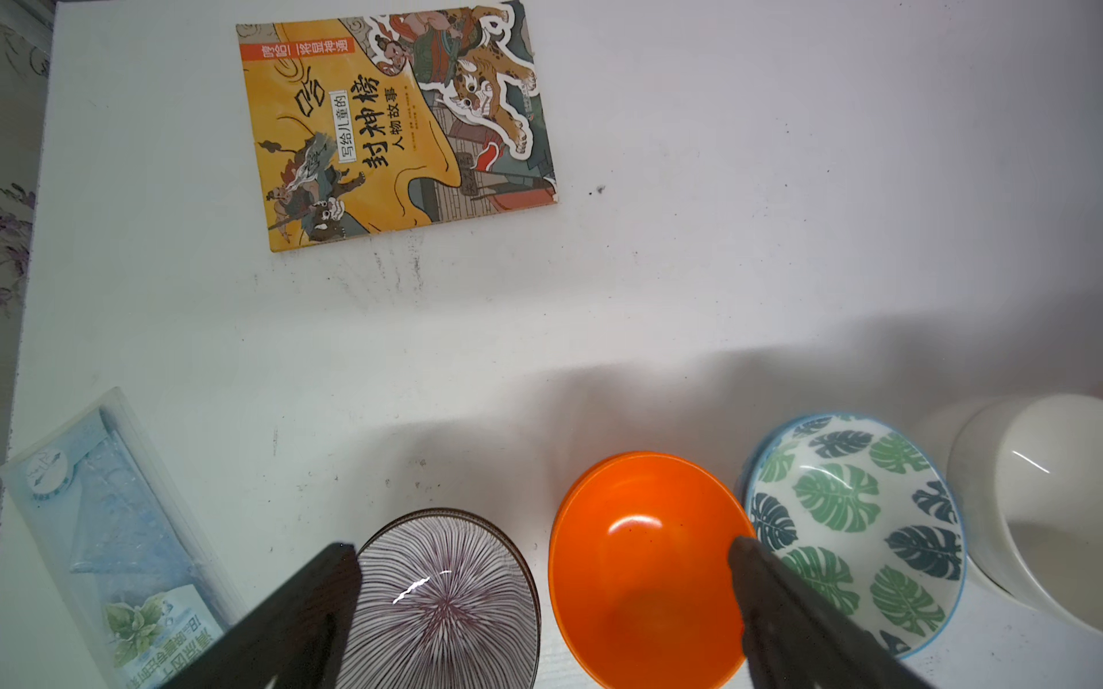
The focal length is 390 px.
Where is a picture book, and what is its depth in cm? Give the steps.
Location: (400, 132)
Edge pixels: (254, 138), (539, 95)
Size in the image = sqrt((539 - 254)^2 + (138 - 95)^2) = 288 px
True size ≈ 22.9 cm
Distance from the camera = focal length * true size / size in the image = 390 * 22.9 / 288 = 31.0 cm
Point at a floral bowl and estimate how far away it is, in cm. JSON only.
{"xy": [840, 491], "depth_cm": 25.8}
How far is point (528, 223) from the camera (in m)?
0.314
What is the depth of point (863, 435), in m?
0.233
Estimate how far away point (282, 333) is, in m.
0.294
